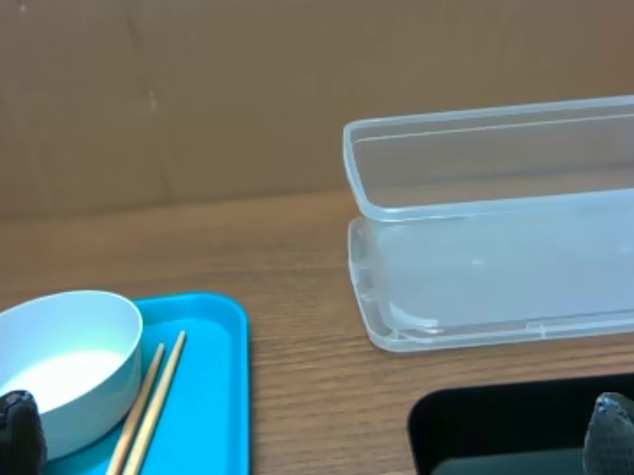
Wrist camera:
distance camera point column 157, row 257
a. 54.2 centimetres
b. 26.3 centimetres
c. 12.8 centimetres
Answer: a.
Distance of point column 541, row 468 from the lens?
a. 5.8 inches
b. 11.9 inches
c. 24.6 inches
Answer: b.
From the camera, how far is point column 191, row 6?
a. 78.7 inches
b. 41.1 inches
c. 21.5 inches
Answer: c.
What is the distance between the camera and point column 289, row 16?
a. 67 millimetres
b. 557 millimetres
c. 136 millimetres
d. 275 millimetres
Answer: b.
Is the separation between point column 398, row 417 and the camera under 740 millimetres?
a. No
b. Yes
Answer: b.
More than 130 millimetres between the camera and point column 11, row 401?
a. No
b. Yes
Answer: a.
